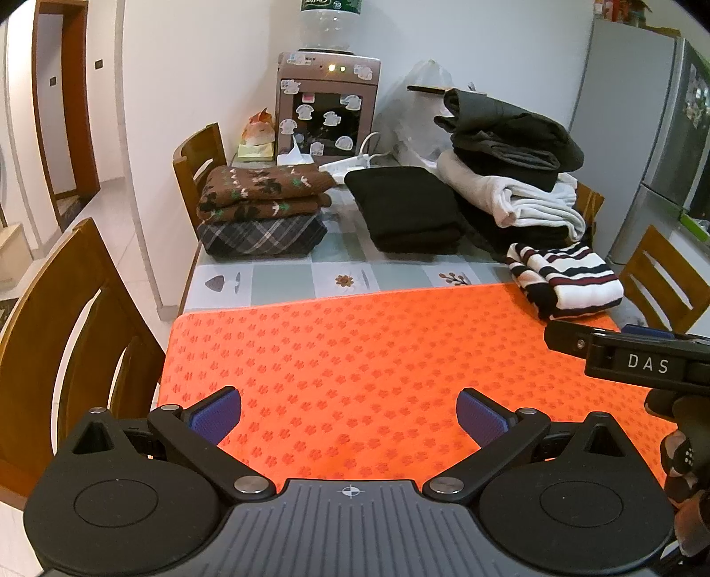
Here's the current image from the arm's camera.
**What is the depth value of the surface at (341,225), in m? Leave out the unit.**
0.665

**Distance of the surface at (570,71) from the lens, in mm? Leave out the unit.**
992

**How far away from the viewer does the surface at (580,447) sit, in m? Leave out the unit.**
0.064

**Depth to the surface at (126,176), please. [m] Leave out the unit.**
0.985

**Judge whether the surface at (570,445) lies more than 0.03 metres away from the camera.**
Yes.

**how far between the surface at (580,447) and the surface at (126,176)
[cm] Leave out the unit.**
140.6

